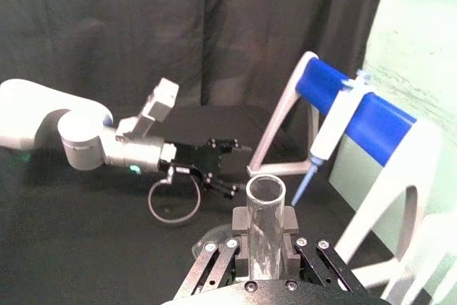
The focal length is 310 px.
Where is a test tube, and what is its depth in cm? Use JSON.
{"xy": [266, 189], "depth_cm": 16.5}
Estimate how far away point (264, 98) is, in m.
0.990
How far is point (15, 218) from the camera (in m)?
0.484
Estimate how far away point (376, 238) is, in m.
0.558
